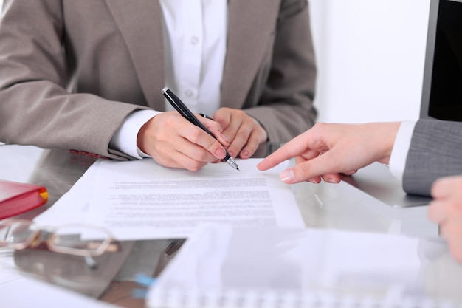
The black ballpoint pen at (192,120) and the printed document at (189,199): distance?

about 5.8 inches

